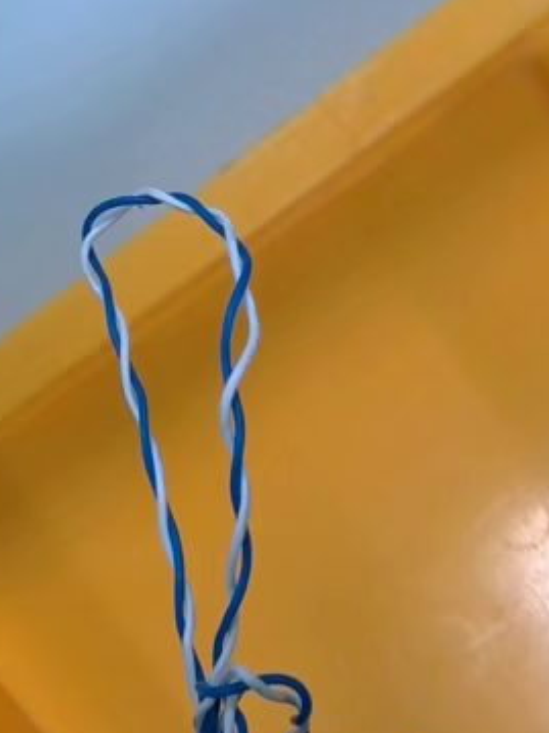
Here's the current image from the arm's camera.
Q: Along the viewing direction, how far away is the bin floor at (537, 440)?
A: ~27.5 centimeters
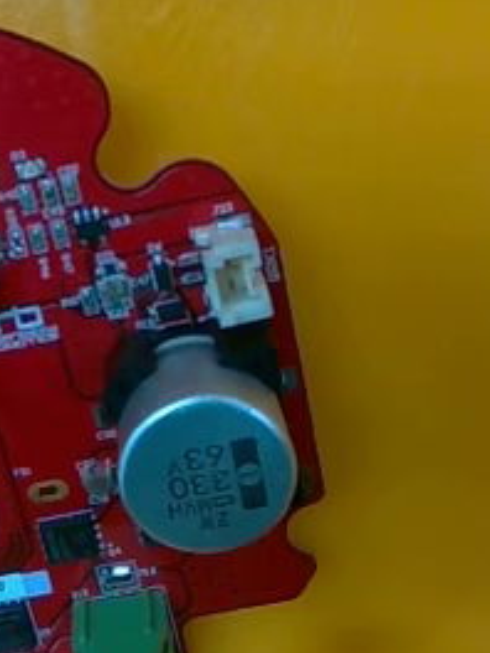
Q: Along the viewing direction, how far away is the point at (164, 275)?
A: ~9.6 centimeters
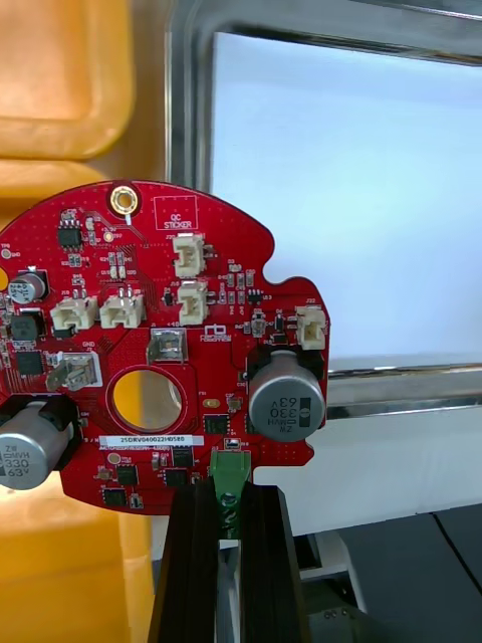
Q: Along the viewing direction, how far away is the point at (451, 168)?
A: ~27.1 centimeters
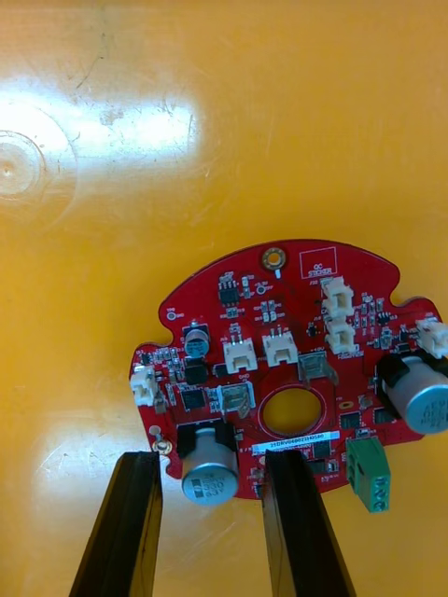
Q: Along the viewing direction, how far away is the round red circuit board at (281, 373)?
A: ~10.8 centimeters
